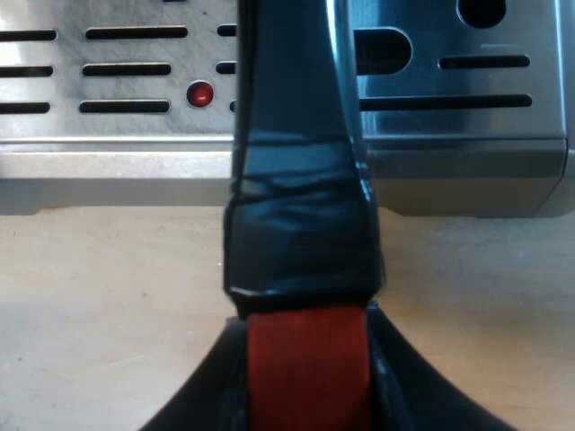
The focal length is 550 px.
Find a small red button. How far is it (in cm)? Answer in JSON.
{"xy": [199, 92], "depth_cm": 22.0}
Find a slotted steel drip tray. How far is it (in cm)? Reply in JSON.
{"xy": [449, 99], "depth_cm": 21.2}
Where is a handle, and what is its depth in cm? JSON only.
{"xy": [301, 135], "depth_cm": 9.6}
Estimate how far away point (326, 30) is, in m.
0.100
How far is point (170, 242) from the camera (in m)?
0.269
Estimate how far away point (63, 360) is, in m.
0.264
